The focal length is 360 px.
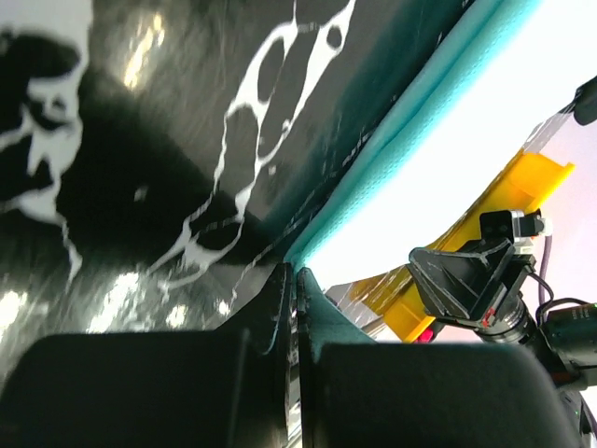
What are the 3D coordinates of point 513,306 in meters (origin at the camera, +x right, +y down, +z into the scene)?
(0.211, 0.078, 0.356)

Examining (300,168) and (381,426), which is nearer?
(381,426)

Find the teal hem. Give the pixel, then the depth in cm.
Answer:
(410, 112), 12.7 cm

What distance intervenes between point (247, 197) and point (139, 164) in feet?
0.12

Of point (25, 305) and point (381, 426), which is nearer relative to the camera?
point (381, 426)

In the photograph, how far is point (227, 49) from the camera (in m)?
0.07

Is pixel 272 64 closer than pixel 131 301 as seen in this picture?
Yes

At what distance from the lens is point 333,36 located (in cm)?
8.7

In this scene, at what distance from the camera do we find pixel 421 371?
32mm

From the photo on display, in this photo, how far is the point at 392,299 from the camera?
0.56 meters

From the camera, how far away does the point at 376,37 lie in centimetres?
9.9

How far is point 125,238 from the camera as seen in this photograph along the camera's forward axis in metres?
0.08

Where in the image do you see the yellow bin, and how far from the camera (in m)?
(522, 187), 0.520 m

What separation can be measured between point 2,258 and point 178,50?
4.8 centimetres

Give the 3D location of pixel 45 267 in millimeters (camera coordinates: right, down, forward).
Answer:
(-51, 8, 72)

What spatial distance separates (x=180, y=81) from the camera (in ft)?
0.22

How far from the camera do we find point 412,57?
4.72 inches

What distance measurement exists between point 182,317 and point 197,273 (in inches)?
0.89

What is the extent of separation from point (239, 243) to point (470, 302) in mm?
288
